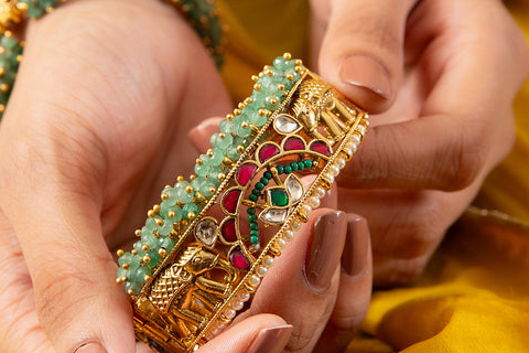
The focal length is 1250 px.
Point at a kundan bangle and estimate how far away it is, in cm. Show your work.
Location: (238, 207)
Opposite edges: (141, 338), (326, 84)
Size in pixels = √((326 - 141)² + (338 - 84)²) = 314 px
Physical size ≈ 6.1 cm
Depth = focal length · physical size / size in pixels = 1250 · 6.1 / 314 = 24.3 cm
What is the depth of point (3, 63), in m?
0.30
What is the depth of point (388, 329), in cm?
28.1
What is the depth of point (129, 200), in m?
0.30
